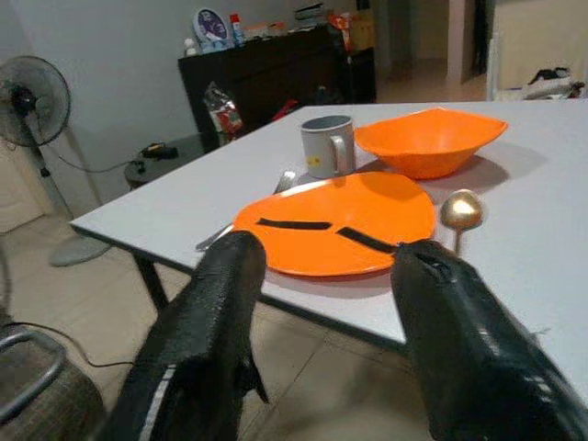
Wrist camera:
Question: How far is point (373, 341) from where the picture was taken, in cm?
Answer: about 29.4 centimeters

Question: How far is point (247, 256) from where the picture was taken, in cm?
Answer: about 8.5 centimeters

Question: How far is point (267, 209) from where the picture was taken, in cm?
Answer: about 47.7 centimeters

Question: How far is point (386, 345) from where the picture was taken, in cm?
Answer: about 28.6 centimeters

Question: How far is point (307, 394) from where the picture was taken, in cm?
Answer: about 99.1 centimeters

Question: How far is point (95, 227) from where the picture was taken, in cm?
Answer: about 55.9 centimeters

